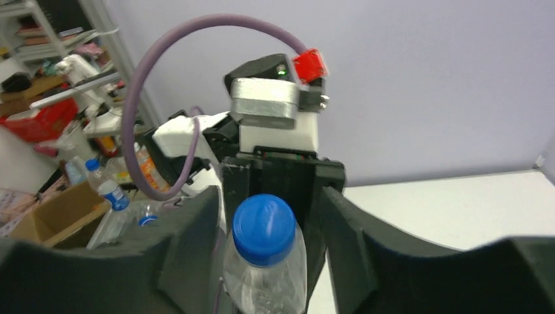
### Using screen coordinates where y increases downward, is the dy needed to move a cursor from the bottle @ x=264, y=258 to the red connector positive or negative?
Negative

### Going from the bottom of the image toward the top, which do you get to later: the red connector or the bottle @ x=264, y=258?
The red connector

